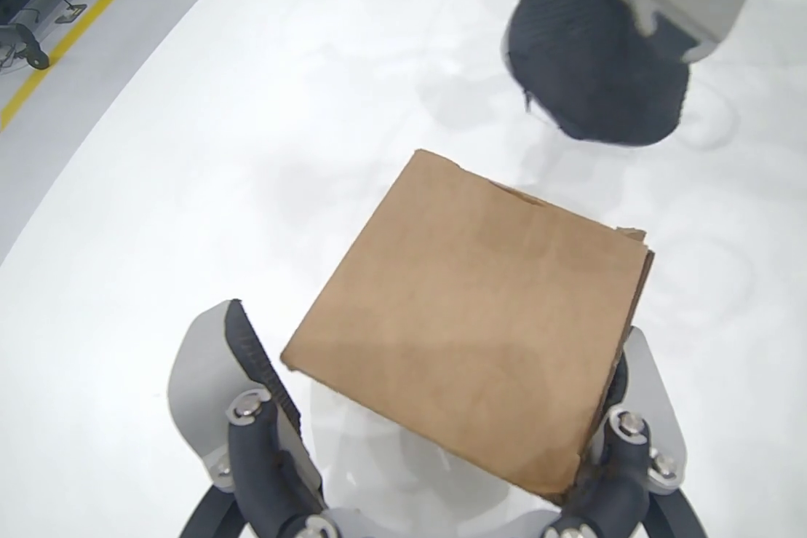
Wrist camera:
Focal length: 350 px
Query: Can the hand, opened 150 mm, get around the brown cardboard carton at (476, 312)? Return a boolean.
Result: True
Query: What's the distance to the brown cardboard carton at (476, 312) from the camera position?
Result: 97 mm.
